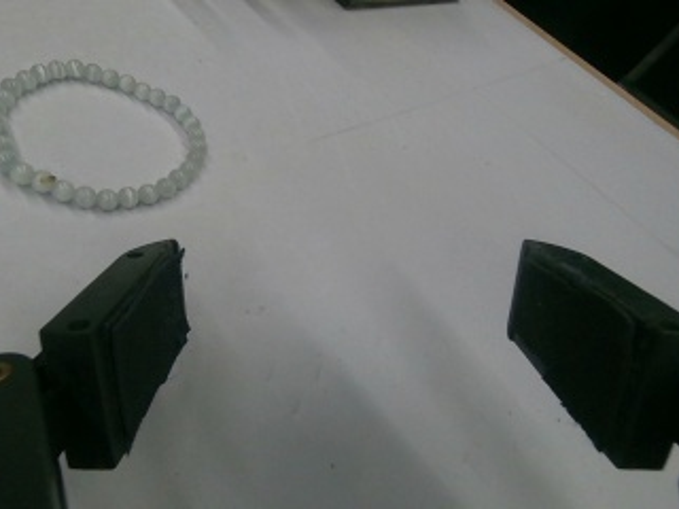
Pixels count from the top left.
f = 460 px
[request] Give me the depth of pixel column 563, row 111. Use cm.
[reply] About 29.6 centimeters from the camera.
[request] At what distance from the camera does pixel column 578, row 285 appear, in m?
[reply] Close to 0.082 meters.
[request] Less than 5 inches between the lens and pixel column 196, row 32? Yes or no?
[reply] no
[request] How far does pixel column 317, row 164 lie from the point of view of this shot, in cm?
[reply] I'd estimate 17.2 centimeters.
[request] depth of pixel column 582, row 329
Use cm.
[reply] Roughly 8.1 centimeters.
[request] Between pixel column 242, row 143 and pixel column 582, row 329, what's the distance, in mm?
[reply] It's about 124 millimeters.
